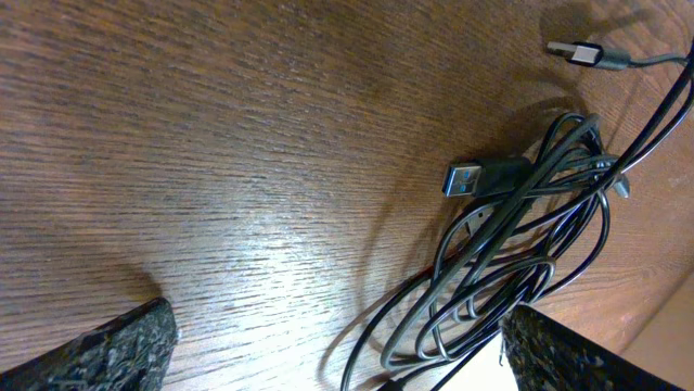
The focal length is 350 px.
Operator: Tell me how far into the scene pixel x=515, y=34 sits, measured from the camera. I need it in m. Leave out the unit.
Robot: 0.119
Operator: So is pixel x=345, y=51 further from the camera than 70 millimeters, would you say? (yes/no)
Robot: yes
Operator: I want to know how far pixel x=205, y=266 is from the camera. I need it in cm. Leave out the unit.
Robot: 10.0
